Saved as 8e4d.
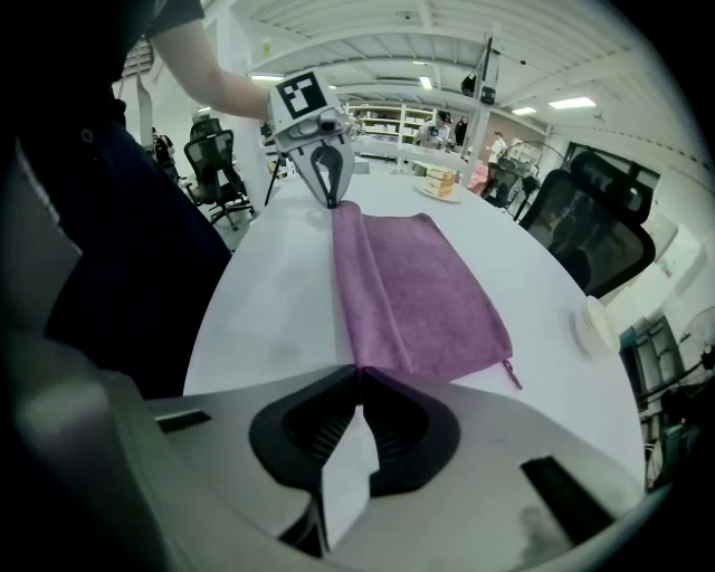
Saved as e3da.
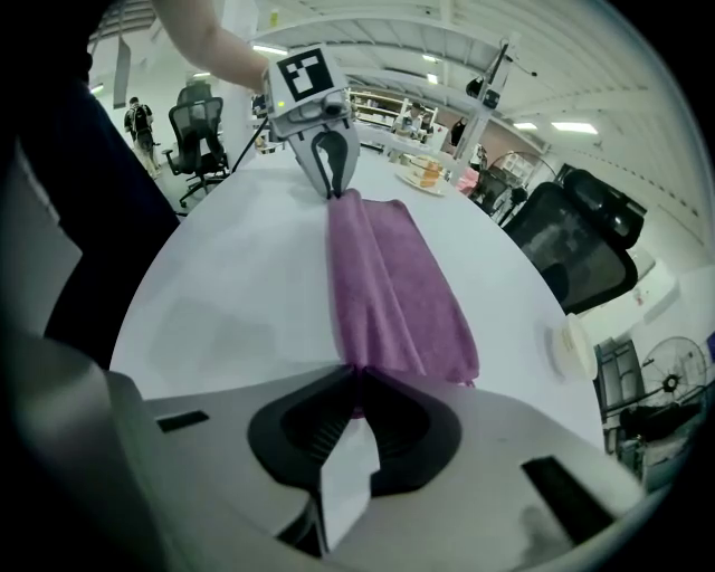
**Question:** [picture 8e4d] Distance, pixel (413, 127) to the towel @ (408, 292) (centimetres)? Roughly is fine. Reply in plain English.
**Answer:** The real-world distance between pixel (413, 127) and the towel @ (408, 292) is approximately 597 centimetres.

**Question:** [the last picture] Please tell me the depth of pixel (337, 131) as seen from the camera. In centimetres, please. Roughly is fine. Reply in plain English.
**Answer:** Looking through the camera, pixel (337, 131) is about 18 centimetres away.

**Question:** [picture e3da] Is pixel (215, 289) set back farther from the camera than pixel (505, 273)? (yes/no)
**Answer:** No.

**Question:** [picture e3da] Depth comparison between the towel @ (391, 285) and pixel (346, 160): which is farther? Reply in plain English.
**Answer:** Seen from the camera, of the towel @ (391, 285) and pixel (346, 160) the further one is pixel (346, 160).

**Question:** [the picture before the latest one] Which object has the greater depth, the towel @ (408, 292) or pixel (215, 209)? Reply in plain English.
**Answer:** Ranking the towel @ (408, 292) and pixel (215, 209) by depth, the farther comes out as pixel (215, 209).

